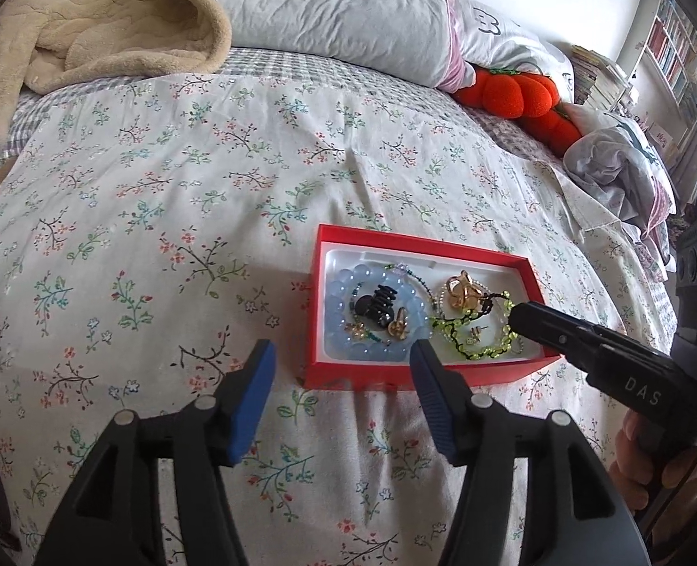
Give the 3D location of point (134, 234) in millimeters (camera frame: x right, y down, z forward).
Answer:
(-178, -39, 190)

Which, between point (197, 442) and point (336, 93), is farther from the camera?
point (336, 93)

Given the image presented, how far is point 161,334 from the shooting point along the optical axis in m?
0.158

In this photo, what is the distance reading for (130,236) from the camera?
0.615ft

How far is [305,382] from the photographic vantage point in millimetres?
167

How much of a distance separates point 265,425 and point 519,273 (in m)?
0.228

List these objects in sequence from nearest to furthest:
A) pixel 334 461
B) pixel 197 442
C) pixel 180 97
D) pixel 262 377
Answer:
pixel 197 442, pixel 262 377, pixel 334 461, pixel 180 97

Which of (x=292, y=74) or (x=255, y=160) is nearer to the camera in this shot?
(x=255, y=160)

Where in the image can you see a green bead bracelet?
[447,330]

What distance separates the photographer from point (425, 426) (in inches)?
6.94

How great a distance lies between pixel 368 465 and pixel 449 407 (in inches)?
4.66

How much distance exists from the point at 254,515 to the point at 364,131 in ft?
1.386

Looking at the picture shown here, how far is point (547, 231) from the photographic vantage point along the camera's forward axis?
0.400 metres

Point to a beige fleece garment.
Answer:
(95, 34)

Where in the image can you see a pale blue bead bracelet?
(334,306)

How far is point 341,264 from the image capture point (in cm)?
18.7

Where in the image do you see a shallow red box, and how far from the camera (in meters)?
(428, 253), 0.205 meters

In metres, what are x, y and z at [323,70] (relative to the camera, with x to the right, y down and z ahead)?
(-0.045, -0.395, 0.431)

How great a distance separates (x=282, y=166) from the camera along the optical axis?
0.308 metres

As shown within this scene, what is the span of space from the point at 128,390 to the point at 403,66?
74.1 cm

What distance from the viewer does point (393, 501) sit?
148 millimetres
